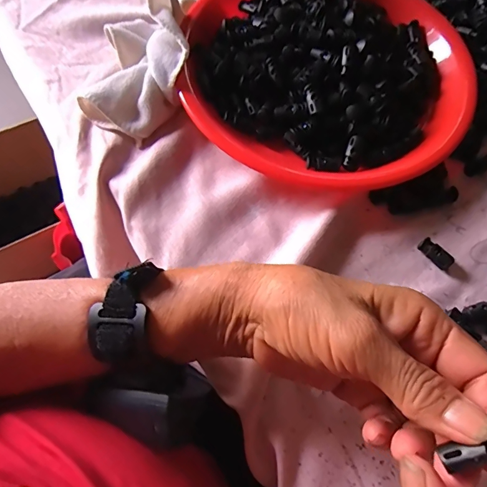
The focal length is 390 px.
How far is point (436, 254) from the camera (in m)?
0.302
